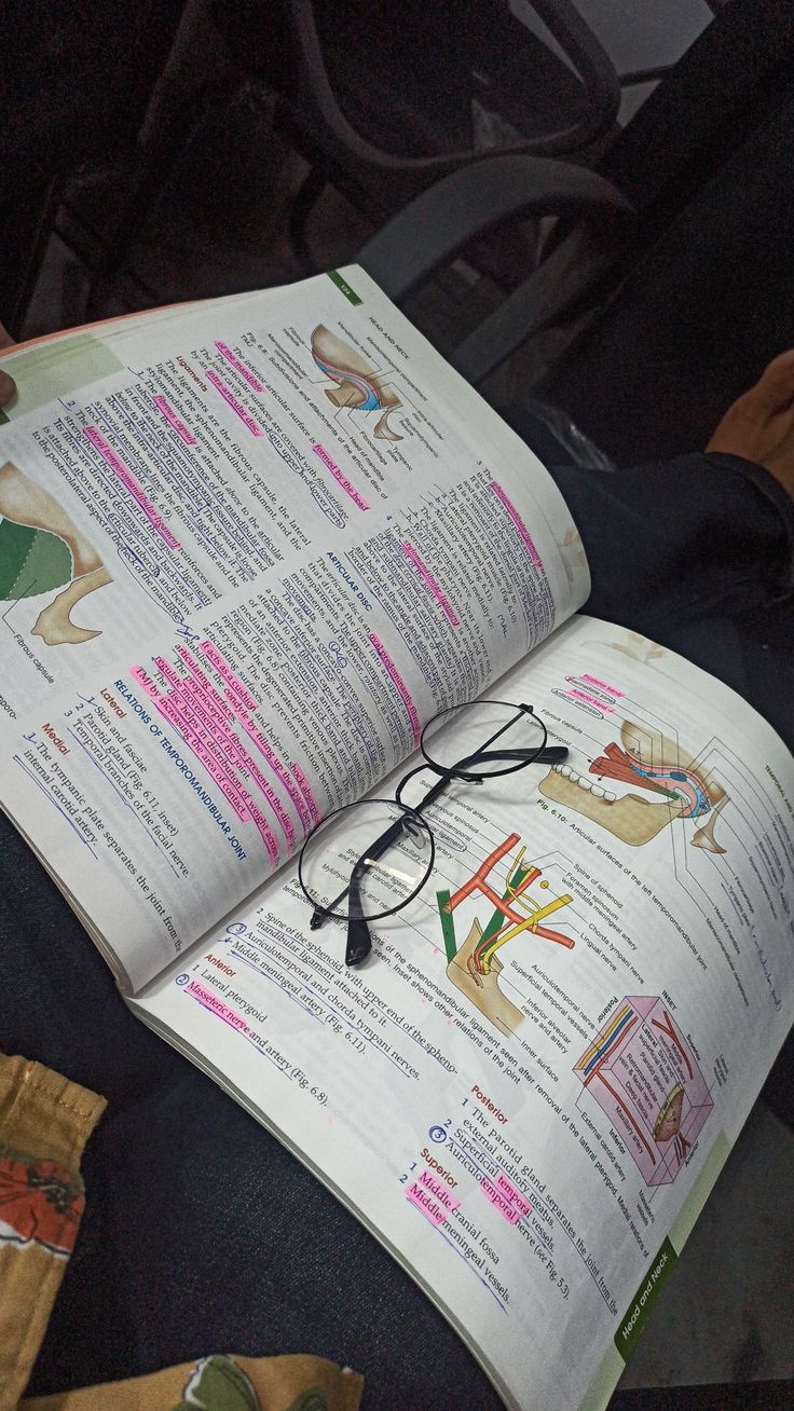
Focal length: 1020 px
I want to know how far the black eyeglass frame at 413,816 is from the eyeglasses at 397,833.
0.011 meters
